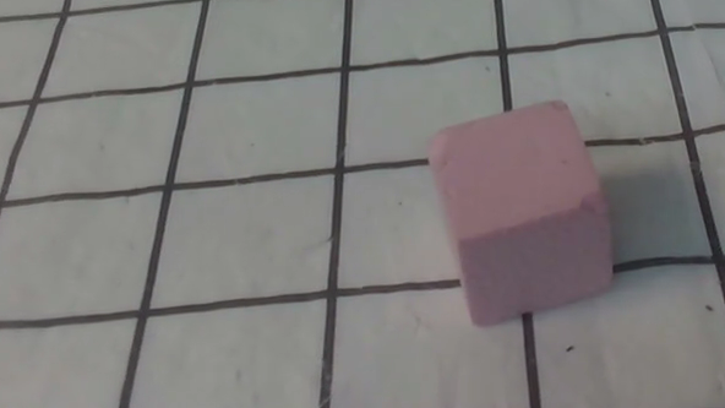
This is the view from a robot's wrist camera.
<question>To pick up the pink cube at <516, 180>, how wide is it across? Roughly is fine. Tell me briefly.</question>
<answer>Around 3 cm across.</answer>
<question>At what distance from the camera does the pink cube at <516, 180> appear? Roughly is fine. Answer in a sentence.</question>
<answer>The camera is 25 cm from the pink cube at <516, 180>.</answer>
